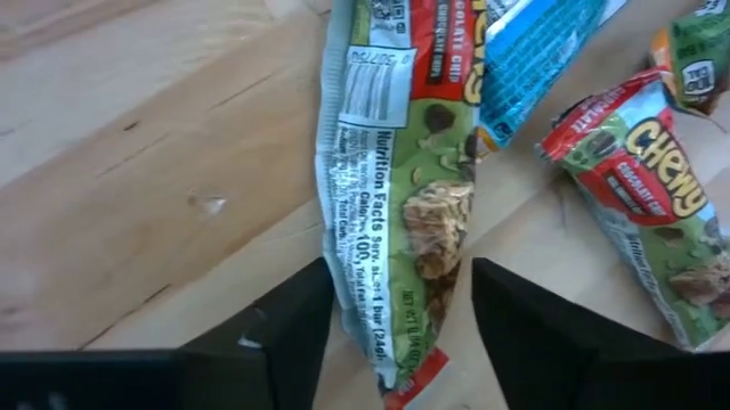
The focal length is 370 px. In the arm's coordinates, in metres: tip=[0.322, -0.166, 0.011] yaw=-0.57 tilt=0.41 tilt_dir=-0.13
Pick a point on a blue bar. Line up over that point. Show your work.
Blue bar: at (532, 51)
Where the gripper would land: (402, 273)
Offset right in the image ≈ 0.032 m
Offset up in the image ≈ 0.062 m
Image right, in the arm's axes = (cos(yaw), sin(yaw)) = (cos(-0.57), sin(-0.57)) = (0.842, -0.540)
Image up, in the arm's axes = (-sin(yaw), cos(yaw)) = (0.540, 0.842)
Move = offset right × image right + offset up × image up = 0.032 × (0.842, -0.540) + 0.062 × (0.540, 0.842) = (0.060, 0.035) m
Goal = tip + move = (0.322, -0.166) + (0.060, 0.035) = (0.382, -0.131) m
Distance to move = √(0.060² + 0.035²) = 0.069 m
Lined up before the move (within 0.02 m)? 0.069 ≥ 0.02, so no
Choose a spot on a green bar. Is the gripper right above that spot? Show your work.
Green bar: at (399, 195)
Where the gripper would land: (402, 273)
Offset right in the image ≈ -0.006 m
Offset up in the image ≈ 0.025 m
Image right, in the arm's axes = (cos(yaw), sin(yaw)) = (cos(-0.57), sin(-0.57)) = (0.842, -0.540)
Image up, in the arm's axes = (-sin(yaw), cos(yaw)) = (0.540, 0.842)
Move = offset right × image right + offset up × image up = -0.006 × (0.842, -0.540) + 0.025 × (0.540, 0.842) = (0.008, 0.024) m
Goal = tip + move = (0.322, -0.166) + (0.008, 0.024) = (0.330, -0.142) m
Distance to move = √(0.008² + 0.024²) = 0.025 m
Lined up (within 0.02 m)? 0.025 ≥ 0.02, so no
